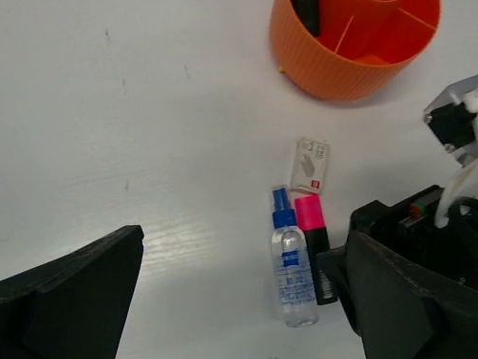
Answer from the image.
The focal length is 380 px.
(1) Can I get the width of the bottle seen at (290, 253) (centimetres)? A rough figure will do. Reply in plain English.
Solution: For the bottle seen at (290, 253), the width is 3cm.
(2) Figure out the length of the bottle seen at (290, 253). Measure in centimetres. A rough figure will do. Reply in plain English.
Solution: The estimated length of the bottle seen at (290, 253) is 13cm.
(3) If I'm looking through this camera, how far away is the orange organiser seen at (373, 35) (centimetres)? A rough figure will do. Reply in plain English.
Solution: The orange organiser seen at (373, 35) lies at roughly 35cm from the camera.
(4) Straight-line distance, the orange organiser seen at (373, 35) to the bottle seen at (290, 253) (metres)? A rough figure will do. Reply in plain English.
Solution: The direct distance between the orange organiser seen at (373, 35) and the bottle seen at (290, 253) works out to 0.22m.
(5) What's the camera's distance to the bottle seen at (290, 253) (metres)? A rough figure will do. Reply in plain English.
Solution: The bottle seen at (290, 253) has a depth from the camera of 0.34m.
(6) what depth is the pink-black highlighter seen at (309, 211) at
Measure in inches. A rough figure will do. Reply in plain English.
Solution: Measured from the camera, the pink-black highlighter seen at (309, 211) is 14in away.
